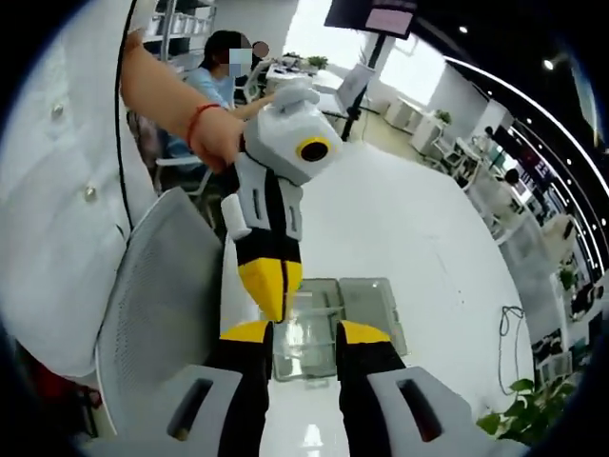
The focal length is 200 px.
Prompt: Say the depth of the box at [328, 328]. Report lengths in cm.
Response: 31.1 centimeters.

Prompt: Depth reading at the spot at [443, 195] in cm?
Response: 76.2 centimeters.

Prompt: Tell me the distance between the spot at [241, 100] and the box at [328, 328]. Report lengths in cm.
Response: 235.0 centimeters.

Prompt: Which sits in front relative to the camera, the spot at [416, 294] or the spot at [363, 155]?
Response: The spot at [416, 294].

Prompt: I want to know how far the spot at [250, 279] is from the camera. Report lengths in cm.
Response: 13.0 centimeters.

